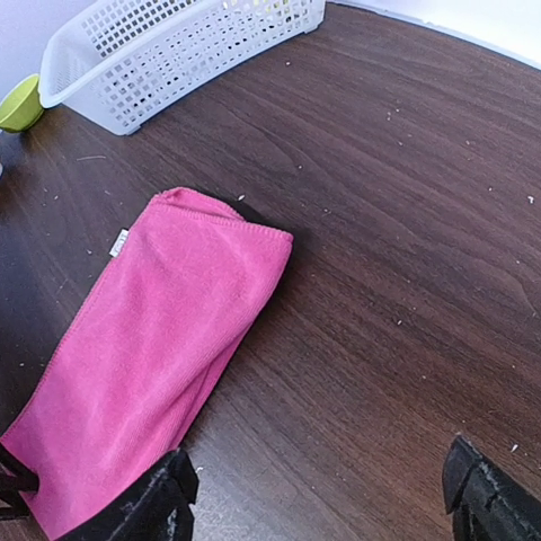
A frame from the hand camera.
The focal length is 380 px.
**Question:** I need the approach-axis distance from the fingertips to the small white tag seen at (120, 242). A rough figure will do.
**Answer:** The small white tag seen at (120, 242): 9 inches.

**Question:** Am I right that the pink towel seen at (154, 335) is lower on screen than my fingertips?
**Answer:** No.

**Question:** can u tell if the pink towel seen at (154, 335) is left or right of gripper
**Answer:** Left, judging by the image.

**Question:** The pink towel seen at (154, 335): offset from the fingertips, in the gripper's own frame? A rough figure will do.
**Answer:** Move 4 inches to the left, 2 inches down and 6 inches forward.

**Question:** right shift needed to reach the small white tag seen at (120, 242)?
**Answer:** No.

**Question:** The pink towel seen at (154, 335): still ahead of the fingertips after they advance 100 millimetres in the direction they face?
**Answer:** Yes.

